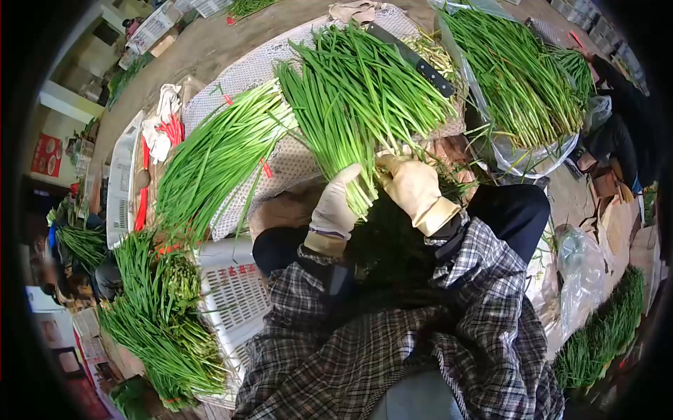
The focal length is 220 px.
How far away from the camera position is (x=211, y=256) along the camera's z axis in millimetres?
523

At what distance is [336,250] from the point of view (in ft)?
1.147

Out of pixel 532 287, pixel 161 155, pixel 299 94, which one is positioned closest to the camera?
pixel 299 94

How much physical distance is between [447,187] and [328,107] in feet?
1.612

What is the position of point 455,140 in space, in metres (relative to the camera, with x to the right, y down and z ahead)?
(0.377, -0.249, 0.651)

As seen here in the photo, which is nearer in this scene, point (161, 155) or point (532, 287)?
point (161, 155)

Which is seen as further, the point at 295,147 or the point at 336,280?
the point at 295,147

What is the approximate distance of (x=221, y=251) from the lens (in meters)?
0.565

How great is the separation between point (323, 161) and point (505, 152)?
496 mm

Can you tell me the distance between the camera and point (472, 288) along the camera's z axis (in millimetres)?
252

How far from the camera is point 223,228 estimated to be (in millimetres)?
473

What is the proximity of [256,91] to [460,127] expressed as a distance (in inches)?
18.25

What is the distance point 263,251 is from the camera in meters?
0.392

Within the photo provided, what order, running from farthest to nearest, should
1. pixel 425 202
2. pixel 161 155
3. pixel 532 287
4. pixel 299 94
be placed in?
pixel 532 287 > pixel 161 155 > pixel 299 94 > pixel 425 202

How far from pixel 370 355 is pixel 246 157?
422 mm

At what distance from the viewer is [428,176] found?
0.314 m

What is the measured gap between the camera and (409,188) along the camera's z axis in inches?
12.27

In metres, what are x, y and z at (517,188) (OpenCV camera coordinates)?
(0.326, -0.045, 0.315)

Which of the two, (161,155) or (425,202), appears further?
(161,155)

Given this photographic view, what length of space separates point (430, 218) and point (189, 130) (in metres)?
0.682

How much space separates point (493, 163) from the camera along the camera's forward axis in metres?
0.645

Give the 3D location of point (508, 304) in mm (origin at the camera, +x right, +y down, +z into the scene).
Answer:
(192, 109, 185)

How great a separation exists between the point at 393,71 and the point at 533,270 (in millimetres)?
930
